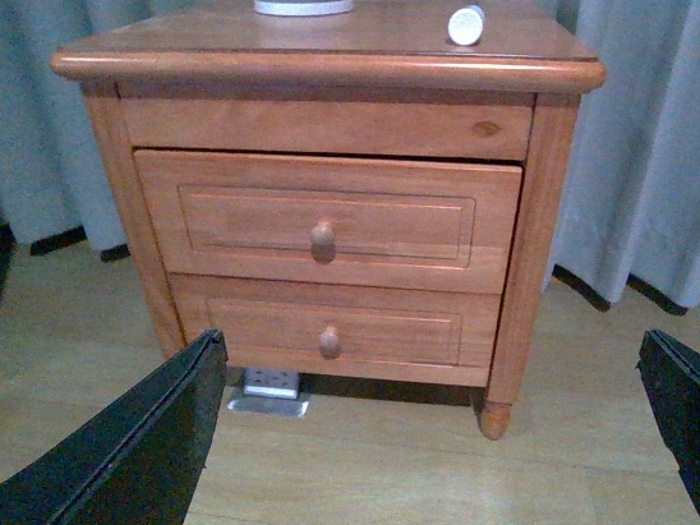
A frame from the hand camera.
- From the camera's view, to catch the white power strip at (272, 388) before it topples sideways into the nightstand at (542, 178), put the support on its right or left side?
- right
- Suppose a hand passes sideways just in front of the lens, blocking the nightstand at (542, 178) earlier than the white power strip at (272, 388). From which side, right or left, did it enter?
- right
- In a depth map where nearer surfaces are rendered brighter, which of the white power strip at (272, 388) or the nightstand at (542, 178) would appear darker?
- the white power strip
- Towing the white power strip at (272, 388) and the nightstand at (542, 178) away from the lens together, is the white power strip at (272, 388) the trailing one?
- no
